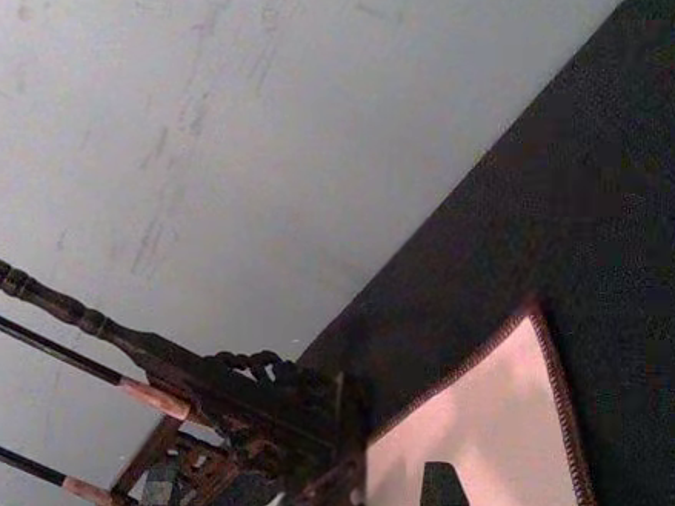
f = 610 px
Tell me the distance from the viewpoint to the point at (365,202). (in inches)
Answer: 16.7
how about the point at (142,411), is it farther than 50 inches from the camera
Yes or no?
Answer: No.
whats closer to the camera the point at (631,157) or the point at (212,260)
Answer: point at (631,157)
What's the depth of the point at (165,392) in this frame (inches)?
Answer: 11.7
